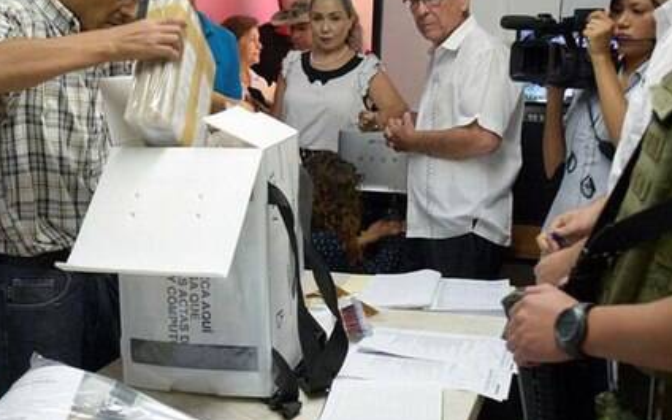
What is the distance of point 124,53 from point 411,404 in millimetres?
696

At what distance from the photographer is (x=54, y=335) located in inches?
57.1

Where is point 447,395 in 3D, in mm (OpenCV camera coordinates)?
(182, 301, 1222)

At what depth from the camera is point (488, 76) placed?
2423 millimetres

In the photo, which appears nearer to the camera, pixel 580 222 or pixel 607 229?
pixel 607 229

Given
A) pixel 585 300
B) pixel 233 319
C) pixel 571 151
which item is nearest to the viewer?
pixel 585 300

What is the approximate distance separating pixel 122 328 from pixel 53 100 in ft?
1.63

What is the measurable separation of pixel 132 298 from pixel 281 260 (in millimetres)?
233

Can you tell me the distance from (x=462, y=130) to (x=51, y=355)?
1462 millimetres

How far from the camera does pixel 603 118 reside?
6.49 ft

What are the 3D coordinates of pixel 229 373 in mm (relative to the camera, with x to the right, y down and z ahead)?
(-161, 248, 1173)

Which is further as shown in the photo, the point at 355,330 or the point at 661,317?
the point at 355,330

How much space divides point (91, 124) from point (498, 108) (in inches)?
54.2

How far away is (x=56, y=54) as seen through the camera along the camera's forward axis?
1248mm

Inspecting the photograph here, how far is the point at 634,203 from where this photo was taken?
0.80 m

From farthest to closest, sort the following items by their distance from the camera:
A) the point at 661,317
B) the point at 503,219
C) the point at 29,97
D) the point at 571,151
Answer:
the point at 503,219 > the point at 571,151 > the point at 29,97 > the point at 661,317

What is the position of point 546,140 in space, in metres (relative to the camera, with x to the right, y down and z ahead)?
(0.69, -0.23, 2.42)

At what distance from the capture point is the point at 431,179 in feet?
8.30

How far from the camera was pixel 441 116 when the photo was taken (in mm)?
2530

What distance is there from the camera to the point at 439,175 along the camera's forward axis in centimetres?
252

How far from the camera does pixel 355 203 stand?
7.35 feet

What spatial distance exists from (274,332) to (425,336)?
414 millimetres

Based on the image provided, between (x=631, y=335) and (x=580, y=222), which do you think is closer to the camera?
(x=631, y=335)
